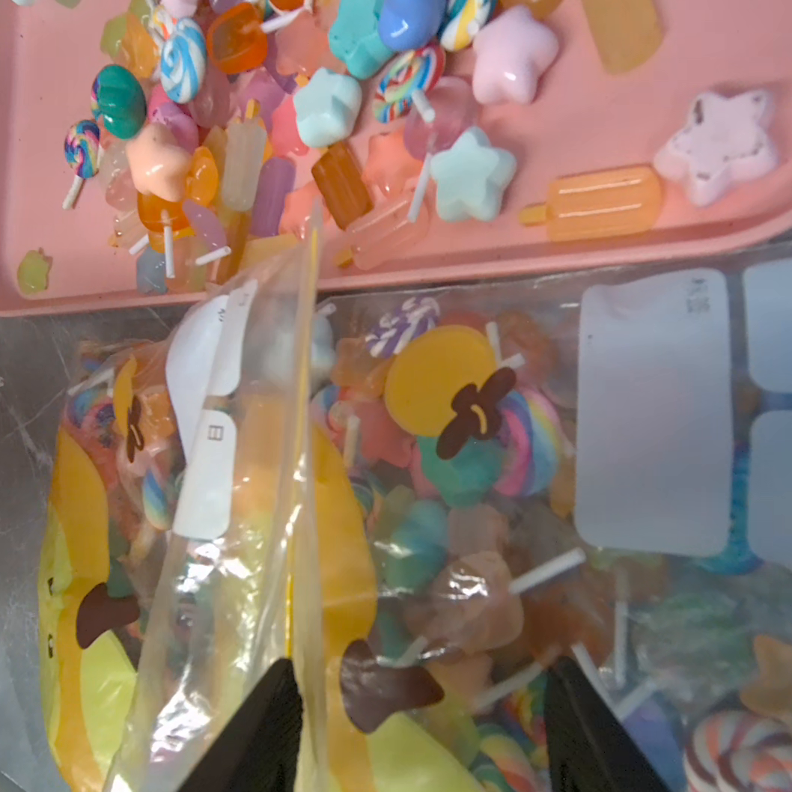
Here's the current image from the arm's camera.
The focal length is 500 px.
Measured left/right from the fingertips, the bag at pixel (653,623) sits 5.4 centimeters to the right.
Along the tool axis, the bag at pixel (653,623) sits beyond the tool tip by 2.3 centimeters.
